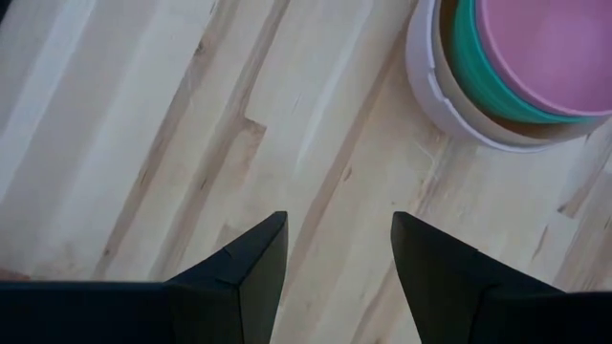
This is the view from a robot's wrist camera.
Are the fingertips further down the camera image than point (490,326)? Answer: no
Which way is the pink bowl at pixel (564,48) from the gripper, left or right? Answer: right
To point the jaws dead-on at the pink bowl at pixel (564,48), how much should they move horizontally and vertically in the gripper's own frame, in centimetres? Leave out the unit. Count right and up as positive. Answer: [17.5, 6.7]
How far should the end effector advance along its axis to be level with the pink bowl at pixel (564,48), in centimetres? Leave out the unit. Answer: 14.5
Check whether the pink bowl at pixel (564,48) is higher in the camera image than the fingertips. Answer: yes
